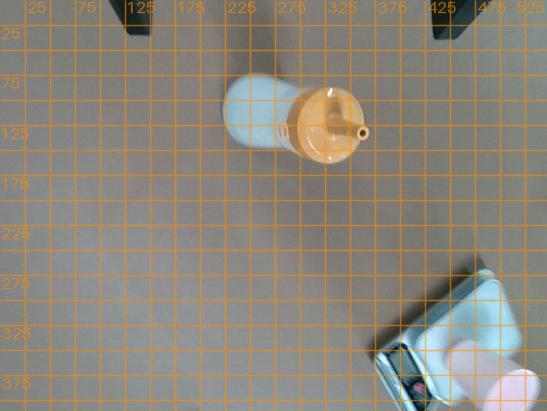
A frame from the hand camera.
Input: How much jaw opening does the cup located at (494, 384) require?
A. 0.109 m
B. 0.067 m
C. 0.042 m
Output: B. 0.067 m
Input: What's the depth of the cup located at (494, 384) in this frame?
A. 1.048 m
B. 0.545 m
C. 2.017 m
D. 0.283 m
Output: B. 0.545 m
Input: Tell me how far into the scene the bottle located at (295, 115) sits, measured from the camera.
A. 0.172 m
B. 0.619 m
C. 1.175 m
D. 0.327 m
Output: D. 0.327 m
